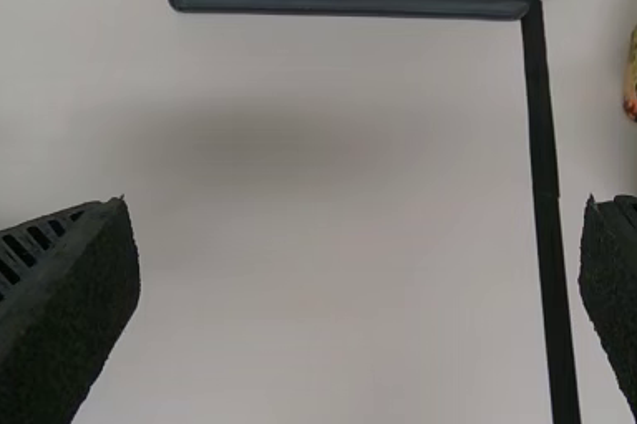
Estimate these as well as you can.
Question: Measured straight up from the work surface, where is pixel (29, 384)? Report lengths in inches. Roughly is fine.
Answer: 14 inches

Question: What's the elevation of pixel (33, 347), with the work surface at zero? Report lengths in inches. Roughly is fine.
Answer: 14 inches

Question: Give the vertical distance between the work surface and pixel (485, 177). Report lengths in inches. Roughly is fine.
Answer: 0 inches

